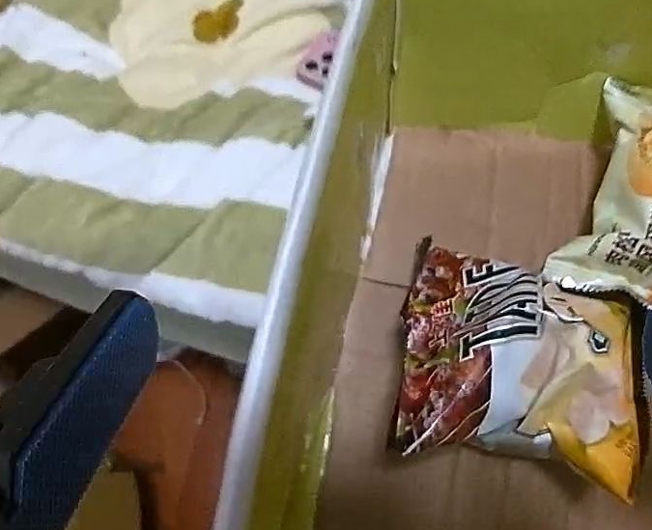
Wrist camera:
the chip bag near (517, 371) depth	0.211 metres
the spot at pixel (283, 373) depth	0.166 metres
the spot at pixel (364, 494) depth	0.257 metres
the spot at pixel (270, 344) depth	0.162 metres
